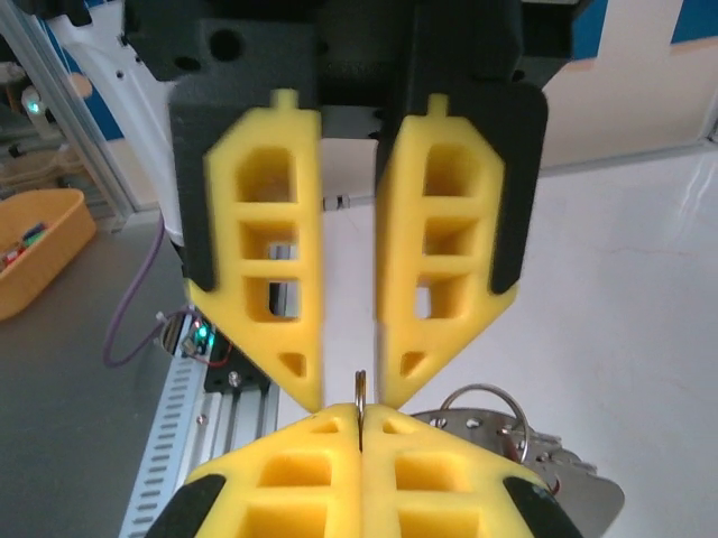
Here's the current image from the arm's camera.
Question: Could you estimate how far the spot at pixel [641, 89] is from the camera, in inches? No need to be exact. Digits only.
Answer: 27

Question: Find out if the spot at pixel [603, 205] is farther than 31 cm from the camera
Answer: yes

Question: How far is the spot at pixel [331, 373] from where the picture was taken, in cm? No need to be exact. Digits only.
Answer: 46

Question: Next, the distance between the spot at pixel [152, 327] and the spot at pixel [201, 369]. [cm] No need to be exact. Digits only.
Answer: 11

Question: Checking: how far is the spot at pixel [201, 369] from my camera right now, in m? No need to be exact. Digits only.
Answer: 0.48

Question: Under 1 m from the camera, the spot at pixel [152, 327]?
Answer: yes

